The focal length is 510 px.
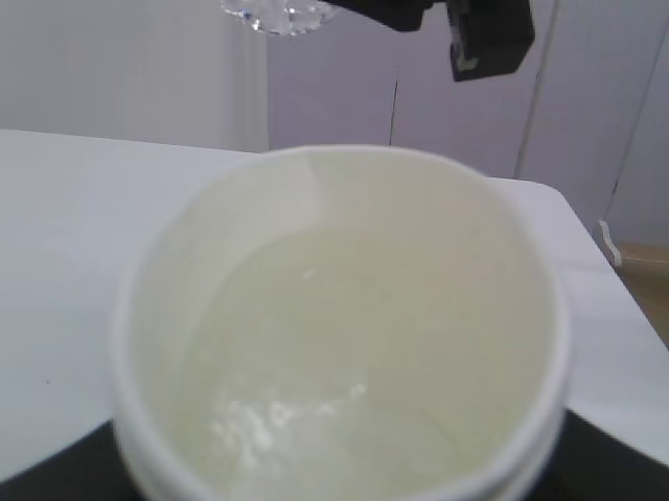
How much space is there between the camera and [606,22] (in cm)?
142.9

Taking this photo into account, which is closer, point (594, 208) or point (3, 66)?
point (3, 66)

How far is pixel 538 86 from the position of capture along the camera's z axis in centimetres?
150.8

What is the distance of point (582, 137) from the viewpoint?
160.1 cm

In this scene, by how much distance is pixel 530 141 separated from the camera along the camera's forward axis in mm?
1599

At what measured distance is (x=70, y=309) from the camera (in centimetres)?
27.1

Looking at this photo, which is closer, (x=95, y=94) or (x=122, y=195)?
(x=122, y=195)

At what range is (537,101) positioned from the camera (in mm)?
1533

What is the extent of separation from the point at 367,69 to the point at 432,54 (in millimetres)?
186

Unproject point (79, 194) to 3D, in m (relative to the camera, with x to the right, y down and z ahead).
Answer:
(-0.195, -0.030, 0.397)

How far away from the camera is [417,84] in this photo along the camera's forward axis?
4.901 ft

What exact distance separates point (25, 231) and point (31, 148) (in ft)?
0.571

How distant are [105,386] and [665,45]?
5.639ft

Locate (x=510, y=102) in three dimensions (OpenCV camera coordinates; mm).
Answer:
(522, -388, 1534)

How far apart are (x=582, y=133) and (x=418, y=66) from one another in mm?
564

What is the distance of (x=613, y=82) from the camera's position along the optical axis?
1.513m

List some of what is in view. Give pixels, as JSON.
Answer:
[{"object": "paper cup", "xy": [345, 313]}]

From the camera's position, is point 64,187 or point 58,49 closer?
point 64,187
